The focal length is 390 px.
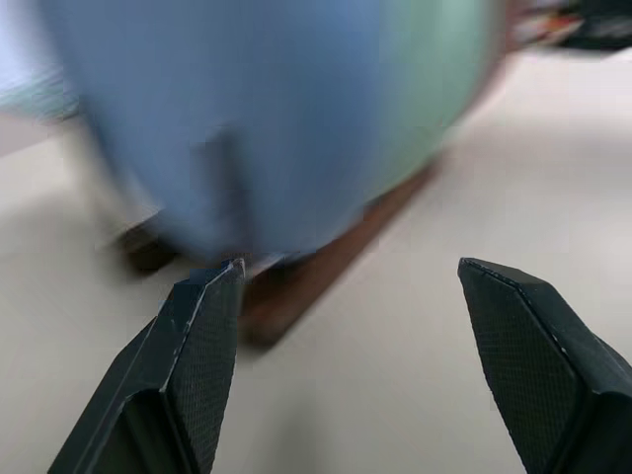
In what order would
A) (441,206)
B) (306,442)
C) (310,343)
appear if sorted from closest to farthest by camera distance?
(306,442)
(310,343)
(441,206)

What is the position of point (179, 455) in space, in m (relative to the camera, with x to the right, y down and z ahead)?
(-0.022, 0.035, 0.063)

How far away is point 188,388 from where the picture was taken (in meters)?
0.06

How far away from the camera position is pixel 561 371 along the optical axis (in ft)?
0.20

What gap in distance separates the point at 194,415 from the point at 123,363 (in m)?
0.01

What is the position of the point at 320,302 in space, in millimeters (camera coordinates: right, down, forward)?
(2, 31, 191)

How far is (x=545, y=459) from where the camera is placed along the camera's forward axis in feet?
0.22

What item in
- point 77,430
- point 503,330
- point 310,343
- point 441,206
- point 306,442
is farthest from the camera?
point 441,206

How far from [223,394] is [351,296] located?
11.8 centimetres

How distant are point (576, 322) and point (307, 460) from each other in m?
0.09

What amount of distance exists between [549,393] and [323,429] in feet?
0.28

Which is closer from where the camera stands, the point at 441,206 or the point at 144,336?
the point at 144,336

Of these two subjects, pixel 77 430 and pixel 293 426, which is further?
pixel 293 426

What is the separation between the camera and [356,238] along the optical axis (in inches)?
8.25

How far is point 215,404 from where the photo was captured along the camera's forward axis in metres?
0.08

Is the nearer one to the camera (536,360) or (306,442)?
(536,360)

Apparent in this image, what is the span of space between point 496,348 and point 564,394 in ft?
0.07

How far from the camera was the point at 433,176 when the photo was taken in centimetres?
28.3

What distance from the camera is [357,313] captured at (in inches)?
7.25

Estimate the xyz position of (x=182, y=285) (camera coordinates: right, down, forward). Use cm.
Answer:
(-2.7, 0.9, 7.9)

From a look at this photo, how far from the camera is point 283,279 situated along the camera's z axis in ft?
0.60

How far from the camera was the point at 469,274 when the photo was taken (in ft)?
0.32
